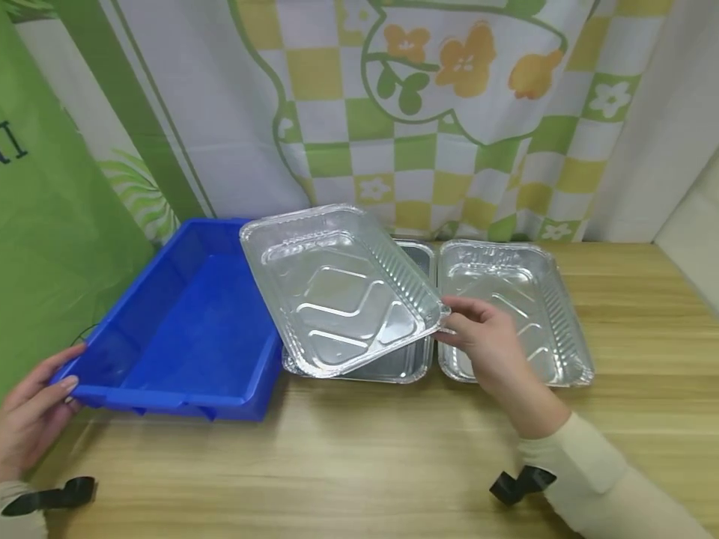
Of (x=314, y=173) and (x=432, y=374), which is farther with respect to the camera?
(x=314, y=173)

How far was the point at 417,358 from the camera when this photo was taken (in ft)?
1.787

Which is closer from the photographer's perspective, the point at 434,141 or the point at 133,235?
the point at 434,141

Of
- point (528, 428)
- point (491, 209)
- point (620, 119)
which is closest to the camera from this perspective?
point (528, 428)

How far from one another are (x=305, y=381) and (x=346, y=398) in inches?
2.72

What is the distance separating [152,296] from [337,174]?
0.372 metres

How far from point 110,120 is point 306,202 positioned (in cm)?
32.6

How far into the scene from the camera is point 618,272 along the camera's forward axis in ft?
2.154

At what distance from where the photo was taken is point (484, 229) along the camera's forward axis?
698 millimetres

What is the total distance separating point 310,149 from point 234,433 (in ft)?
1.563

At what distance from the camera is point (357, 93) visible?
21.07 inches

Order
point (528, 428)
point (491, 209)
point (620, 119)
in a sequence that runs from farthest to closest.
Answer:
point (491, 209) → point (620, 119) → point (528, 428)

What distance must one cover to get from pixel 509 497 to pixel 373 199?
1.748ft

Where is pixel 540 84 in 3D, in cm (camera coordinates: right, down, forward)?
(24.5, -27.9, 47.2)

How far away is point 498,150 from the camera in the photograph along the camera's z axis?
1.840 ft

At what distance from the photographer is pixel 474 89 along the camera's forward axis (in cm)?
51.7

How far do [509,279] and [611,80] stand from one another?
37.6 centimetres

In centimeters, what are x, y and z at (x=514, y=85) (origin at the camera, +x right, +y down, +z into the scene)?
(21.2, -27.9, 47.8)

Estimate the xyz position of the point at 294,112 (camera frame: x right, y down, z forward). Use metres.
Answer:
(-0.097, -0.264, 0.558)

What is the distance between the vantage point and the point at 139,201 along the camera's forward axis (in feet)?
2.407

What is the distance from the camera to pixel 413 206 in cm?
69.0

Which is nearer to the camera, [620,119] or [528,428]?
[528,428]

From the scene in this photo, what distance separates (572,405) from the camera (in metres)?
0.473
